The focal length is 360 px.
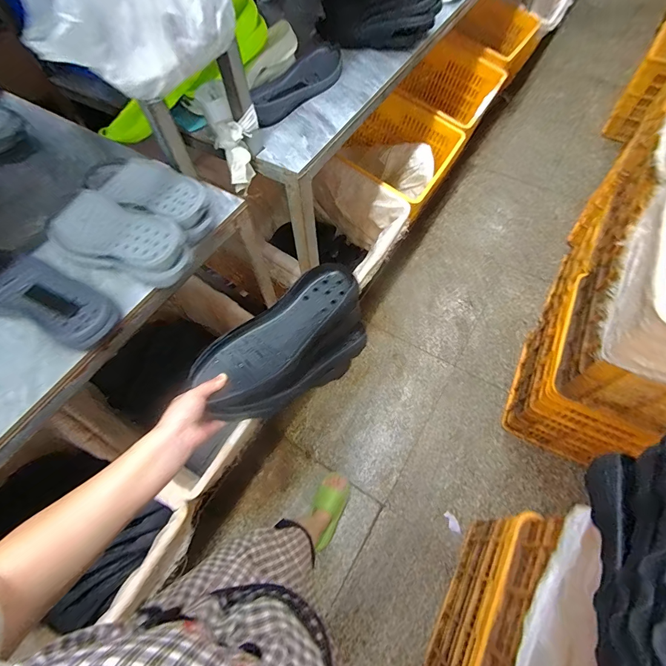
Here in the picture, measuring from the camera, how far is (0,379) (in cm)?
51.2

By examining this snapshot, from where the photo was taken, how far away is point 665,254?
28.50 inches

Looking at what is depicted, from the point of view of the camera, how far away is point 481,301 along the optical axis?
64.51 inches

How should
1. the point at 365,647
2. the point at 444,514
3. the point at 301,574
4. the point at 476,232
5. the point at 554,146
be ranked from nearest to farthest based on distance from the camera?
the point at 301,574 → the point at 365,647 → the point at 444,514 → the point at 476,232 → the point at 554,146

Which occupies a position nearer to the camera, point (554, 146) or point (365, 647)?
point (365, 647)

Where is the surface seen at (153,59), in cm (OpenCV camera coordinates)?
(-22.9, -34.9, 46.0)

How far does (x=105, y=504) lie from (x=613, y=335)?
98.5 centimetres

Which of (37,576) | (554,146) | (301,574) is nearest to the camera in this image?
(37,576)

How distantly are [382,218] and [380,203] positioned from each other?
0.057 m

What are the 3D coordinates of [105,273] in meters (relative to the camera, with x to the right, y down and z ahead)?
(-0.372, -0.097, 0.589)

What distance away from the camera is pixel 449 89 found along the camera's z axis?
1755mm

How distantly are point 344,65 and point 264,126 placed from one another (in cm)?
29.4

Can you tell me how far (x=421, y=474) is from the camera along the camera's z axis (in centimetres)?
128.9

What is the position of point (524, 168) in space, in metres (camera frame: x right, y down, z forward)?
(1.131, -0.970, 2.131)

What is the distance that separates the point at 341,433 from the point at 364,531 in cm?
33.9

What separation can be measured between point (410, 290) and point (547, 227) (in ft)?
2.745

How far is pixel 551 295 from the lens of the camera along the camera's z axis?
1.600 metres

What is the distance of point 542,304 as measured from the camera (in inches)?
64.04

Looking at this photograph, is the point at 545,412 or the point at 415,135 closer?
the point at 545,412

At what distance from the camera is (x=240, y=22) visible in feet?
2.436

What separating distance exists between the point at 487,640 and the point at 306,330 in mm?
784

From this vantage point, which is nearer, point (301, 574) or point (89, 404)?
point (301, 574)

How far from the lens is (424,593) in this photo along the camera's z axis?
3.683ft
